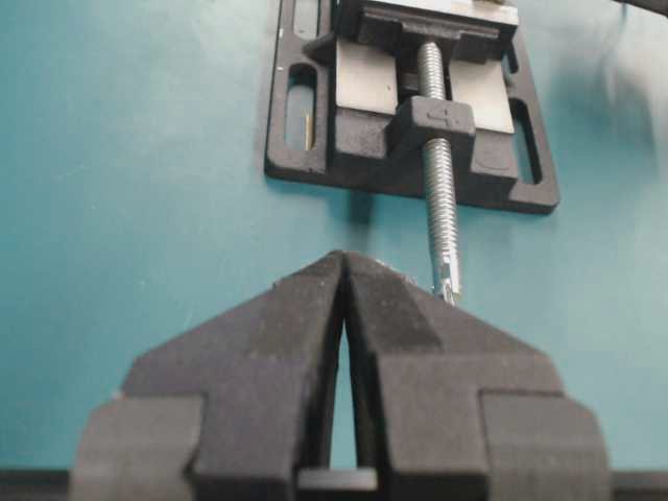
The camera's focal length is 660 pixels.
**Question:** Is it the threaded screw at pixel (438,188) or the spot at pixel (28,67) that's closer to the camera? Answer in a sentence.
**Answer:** Of the threaded screw at pixel (438,188) and the spot at pixel (28,67), the lower depth value goes to the threaded screw at pixel (438,188).

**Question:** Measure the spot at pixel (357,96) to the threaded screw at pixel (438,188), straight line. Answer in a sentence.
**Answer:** The actual distance between the spot at pixel (357,96) and the threaded screw at pixel (438,188) is close to 8.2cm.

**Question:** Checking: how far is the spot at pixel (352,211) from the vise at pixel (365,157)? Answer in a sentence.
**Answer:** The estimated distance from the vise at pixel (365,157) to the spot at pixel (352,211) is 3.0cm.

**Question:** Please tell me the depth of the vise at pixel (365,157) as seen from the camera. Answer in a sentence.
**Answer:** Measured from the camera, the vise at pixel (365,157) is 33.6cm away.

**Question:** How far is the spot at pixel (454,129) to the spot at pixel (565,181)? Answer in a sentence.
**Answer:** The segment joining the spot at pixel (454,129) and the spot at pixel (565,181) has a length of 11.4cm.

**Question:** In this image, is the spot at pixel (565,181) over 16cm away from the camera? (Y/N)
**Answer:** Y

